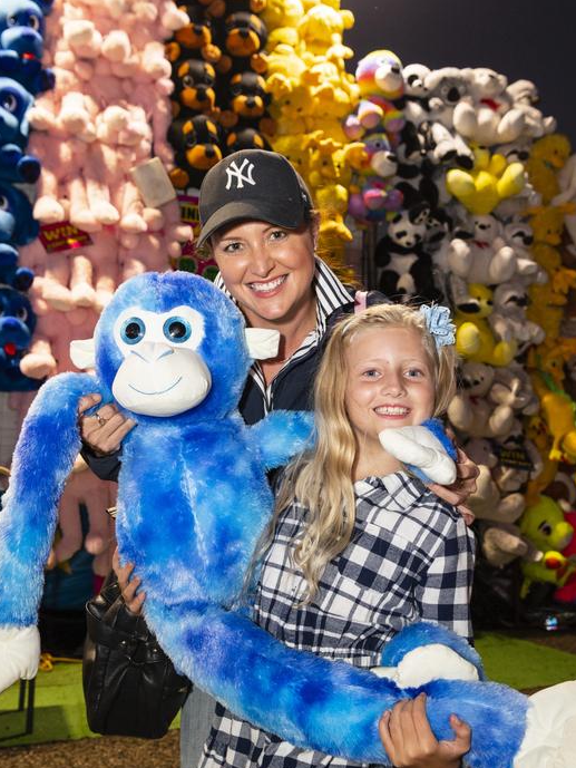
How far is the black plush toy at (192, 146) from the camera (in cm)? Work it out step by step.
Edge pixels: (195, 114), (196, 187)
True size ≈ 29.4 cm
Apparent size = √((196 − 195)² + (187 − 114)²) = 73 px
Focal length ≈ 810 px
Depth = focal length × true size / apparent size = 810 × 29.4 / 73 = 326.2 cm
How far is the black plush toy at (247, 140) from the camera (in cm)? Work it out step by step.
Edge pixels: (226, 145), (268, 141)
True size ≈ 17.7 cm
Apparent size = √((268 − 226)² + (145 − 141)²) = 42 px
Depth = focal length × true size / apparent size = 810 × 17.7 / 42 = 341.4 cm
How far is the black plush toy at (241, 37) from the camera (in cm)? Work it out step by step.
Edge pixels: (241, 11), (241, 70)
True size ≈ 24.8 cm
Apparent size = 70 − 11 = 59 px
Depth = focal length × true size / apparent size = 810 × 24.8 / 59 = 340.5 cm
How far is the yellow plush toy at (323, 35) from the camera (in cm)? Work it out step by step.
Edge pixels: (323, 4), (323, 61)
True size ≈ 25.1 cm
Apparent size = 61 − 4 = 57 px
Depth = focal length × true size / apparent size = 810 × 25.1 / 57 = 356.7 cm
